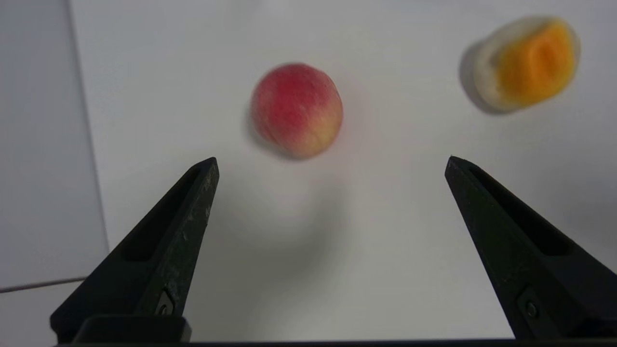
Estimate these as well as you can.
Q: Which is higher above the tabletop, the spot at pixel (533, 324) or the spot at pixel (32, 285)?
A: The spot at pixel (533, 324)
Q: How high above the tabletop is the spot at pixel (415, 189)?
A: About 0 centimetres
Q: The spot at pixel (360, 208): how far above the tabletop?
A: About 0 centimetres
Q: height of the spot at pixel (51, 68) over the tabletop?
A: About 4 centimetres
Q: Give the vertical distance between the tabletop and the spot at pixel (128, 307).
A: About 21 centimetres
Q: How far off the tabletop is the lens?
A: About 26 centimetres
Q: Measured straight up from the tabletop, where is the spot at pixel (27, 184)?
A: About 7 centimetres
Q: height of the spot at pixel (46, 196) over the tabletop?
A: About 6 centimetres
